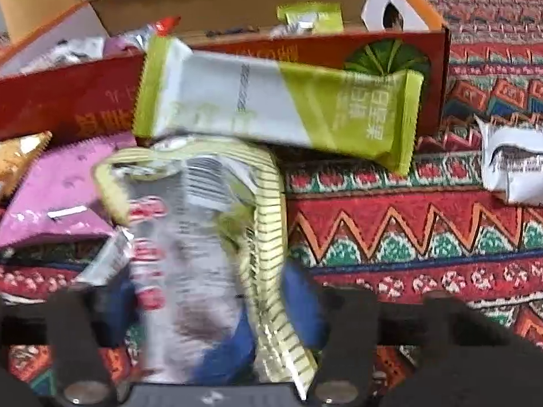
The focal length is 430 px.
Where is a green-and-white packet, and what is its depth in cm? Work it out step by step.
Position in the image: (270, 103)
Edges: (140, 84), (417, 123)
Span in pixels = sqrt((417 - 140)^2 + (123 - 84)^2) = 280 px
Real span ≈ 15.2 cm
Distance from the camera = focal length * real span / span in pixels = 430 * 15.2 / 280 = 23.3 cm
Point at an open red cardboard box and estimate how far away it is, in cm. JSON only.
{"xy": [52, 103], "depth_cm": 26.9}
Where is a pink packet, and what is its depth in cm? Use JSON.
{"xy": [58, 195], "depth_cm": 22.3}
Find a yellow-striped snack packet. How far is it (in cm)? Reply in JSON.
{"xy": [190, 212], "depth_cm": 14.1}
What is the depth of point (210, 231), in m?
0.137
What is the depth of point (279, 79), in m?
0.214
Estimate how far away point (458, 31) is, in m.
0.373
